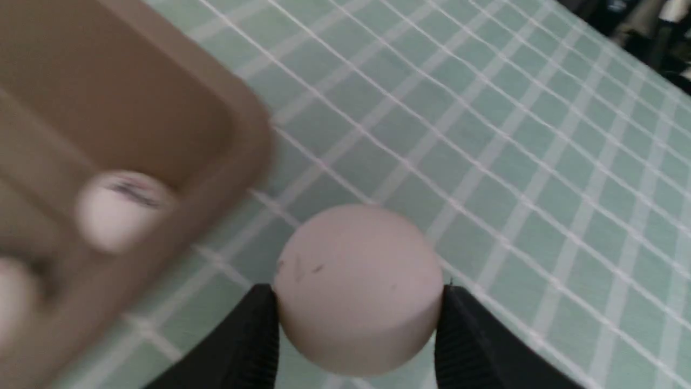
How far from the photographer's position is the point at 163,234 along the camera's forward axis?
146mm

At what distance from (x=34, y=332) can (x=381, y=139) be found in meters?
0.253

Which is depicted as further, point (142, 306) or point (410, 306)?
point (142, 306)

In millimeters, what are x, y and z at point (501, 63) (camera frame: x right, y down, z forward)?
(144, -129, 460)

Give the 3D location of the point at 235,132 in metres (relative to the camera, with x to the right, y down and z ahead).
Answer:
(-0.043, -0.026, 0.185)

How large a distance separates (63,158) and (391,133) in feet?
0.665

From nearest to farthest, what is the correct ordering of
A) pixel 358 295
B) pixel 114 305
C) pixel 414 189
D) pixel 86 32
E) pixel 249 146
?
pixel 358 295
pixel 114 305
pixel 249 146
pixel 86 32
pixel 414 189

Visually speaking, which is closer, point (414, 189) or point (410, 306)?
point (410, 306)

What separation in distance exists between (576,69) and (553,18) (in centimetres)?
8.5

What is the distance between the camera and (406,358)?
0.108 metres

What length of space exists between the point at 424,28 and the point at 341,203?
0.226 m

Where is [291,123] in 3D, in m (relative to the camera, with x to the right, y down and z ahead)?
(-0.037, -0.050, 0.316)

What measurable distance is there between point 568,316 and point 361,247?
0.256 m

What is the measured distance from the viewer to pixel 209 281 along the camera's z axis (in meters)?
0.240

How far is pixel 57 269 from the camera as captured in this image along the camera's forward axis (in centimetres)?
21.5

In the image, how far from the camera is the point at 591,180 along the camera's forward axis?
16.06 inches

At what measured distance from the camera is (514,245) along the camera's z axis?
0.331 metres

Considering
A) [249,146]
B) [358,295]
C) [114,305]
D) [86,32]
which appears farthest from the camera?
[86,32]

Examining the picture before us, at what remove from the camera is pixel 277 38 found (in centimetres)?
35.7

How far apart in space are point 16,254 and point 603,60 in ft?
1.867

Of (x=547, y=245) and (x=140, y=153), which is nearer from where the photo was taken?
(x=140, y=153)

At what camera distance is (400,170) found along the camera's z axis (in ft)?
1.084

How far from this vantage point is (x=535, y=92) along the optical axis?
45.4 centimetres
